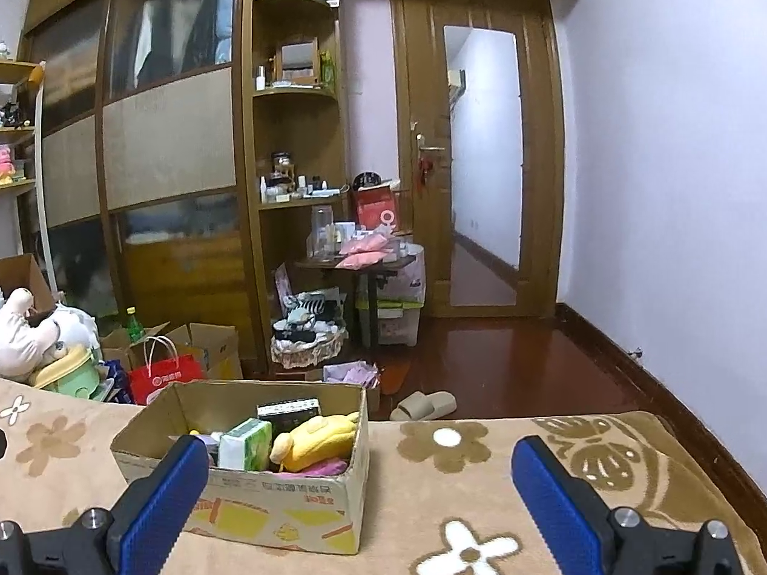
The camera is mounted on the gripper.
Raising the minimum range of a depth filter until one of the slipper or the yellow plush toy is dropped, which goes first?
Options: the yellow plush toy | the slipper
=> the yellow plush toy
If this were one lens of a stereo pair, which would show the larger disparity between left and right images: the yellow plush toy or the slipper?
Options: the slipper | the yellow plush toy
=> the yellow plush toy
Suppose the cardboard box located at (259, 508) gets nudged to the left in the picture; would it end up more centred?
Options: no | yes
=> no
